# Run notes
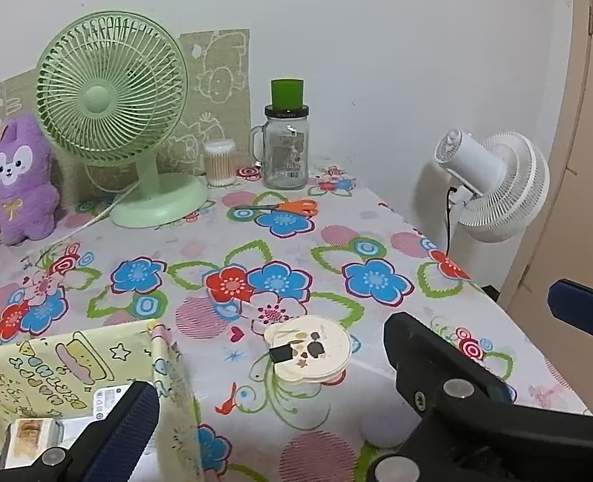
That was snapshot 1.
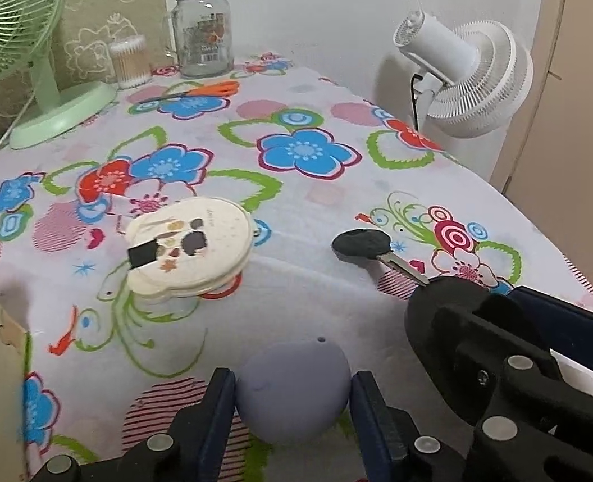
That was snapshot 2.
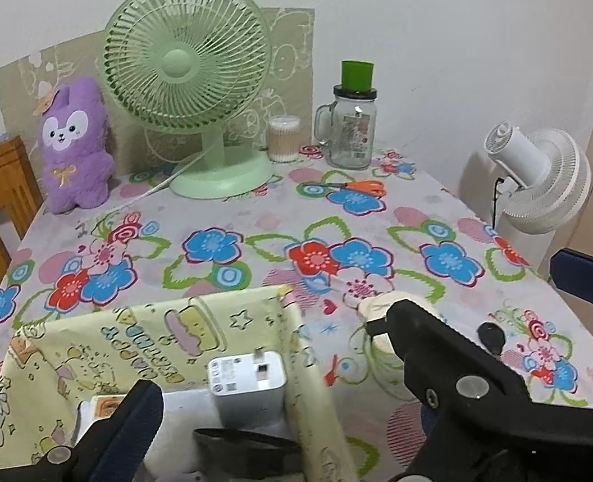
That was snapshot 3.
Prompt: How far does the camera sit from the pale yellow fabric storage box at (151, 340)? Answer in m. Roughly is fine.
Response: 0.20

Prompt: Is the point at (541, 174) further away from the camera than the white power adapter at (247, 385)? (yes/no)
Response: Yes.

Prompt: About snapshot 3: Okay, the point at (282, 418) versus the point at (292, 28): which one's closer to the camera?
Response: point at (282, 418)

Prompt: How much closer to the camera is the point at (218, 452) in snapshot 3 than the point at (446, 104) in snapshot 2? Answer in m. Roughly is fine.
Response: 0.44

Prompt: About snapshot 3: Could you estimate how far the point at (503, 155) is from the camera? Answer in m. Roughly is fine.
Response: 0.65

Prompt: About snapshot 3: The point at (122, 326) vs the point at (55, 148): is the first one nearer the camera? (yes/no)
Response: Yes.

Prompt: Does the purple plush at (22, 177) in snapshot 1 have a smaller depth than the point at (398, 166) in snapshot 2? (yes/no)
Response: No.

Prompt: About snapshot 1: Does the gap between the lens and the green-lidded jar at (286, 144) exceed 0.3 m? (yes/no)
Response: Yes.

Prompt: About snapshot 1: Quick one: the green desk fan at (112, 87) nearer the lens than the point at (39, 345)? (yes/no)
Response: No.

